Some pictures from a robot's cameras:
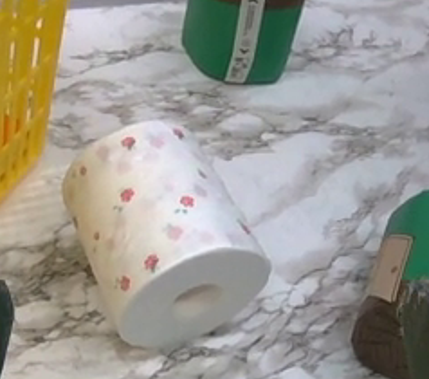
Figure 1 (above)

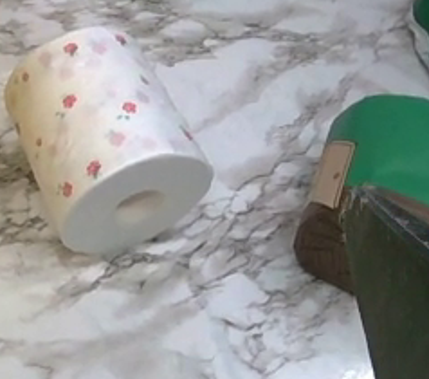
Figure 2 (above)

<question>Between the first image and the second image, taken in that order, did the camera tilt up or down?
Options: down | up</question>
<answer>down</answer>
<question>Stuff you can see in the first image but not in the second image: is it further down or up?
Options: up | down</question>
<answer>up</answer>
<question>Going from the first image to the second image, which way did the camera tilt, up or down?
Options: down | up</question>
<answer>down</answer>
